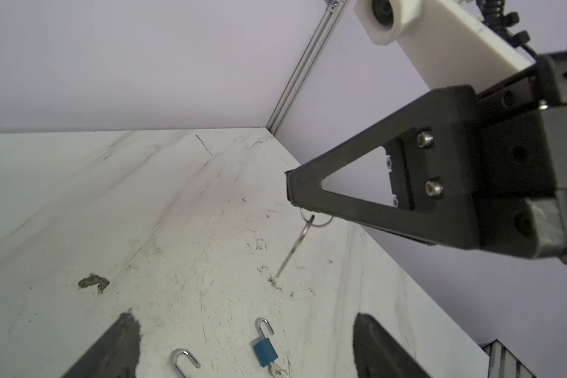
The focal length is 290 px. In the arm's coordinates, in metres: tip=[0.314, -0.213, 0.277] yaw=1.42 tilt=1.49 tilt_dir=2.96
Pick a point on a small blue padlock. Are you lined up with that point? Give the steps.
Small blue padlock: pixel (264, 350)
Going straight down, the gripper lands: below the image
Offset right in the image ≈ 0.134 m
Offset up in the image ≈ 0.144 m
Image right, in the arm's axes = (cos(yaw), sin(yaw)) = (cos(1.42), sin(1.42)) = (0.150, 0.989)
Image up, in the arm's axes = (-sin(yaw), cos(yaw)) = (-0.989, 0.150)
Move = offset right × image right + offset up × image up = 0.134 × (0.150, 0.989) + 0.144 × (-0.989, 0.150) = (-0.122, 0.154) m
Goal = tip + move = (0.314, -0.213) + (-0.122, 0.154) = (0.192, -0.059) m
Distance to move = √((-0.122)² + 0.154²) = 0.196 m
Lined up (within 0.02 m)? 0.196 ≥ 0.02, so no
